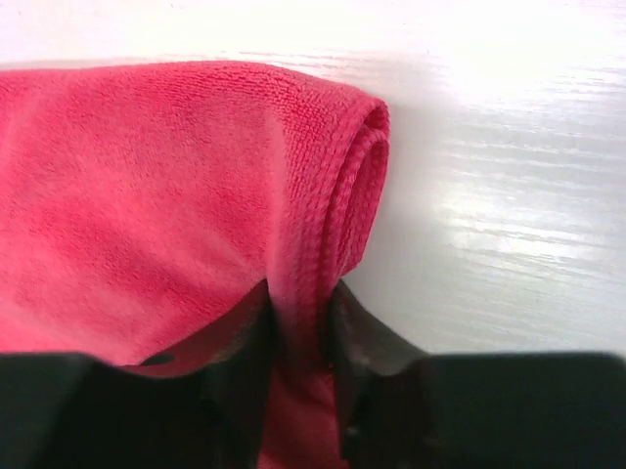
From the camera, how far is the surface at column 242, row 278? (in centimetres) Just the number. 13.3
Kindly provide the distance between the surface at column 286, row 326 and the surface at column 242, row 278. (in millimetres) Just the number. 25
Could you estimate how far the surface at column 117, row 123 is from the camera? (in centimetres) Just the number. 13.4
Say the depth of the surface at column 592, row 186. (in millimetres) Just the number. 119
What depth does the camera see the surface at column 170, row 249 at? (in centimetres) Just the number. 13.7
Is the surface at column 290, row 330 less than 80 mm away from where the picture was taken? no
